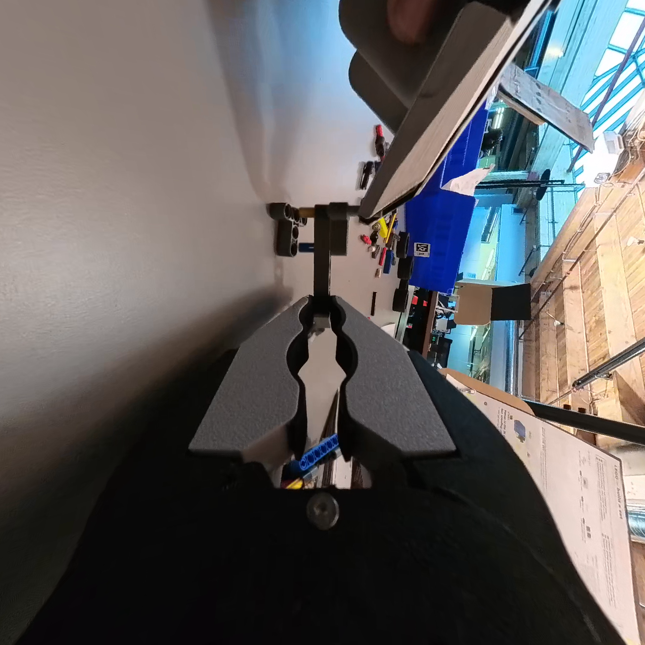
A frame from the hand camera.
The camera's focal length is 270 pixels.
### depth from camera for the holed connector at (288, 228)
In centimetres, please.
about 13.2 centimetres

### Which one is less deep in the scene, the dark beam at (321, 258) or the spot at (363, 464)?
the spot at (363, 464)

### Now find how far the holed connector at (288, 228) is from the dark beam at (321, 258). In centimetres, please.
about 2.2 centimetres

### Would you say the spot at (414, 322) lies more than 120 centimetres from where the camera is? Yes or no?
yes

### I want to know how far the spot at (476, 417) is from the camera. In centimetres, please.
about 7.2 centimetres

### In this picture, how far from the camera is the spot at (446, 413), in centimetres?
about 7.2 centimetres

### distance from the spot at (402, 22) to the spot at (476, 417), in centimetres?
about 12.0 centimetres

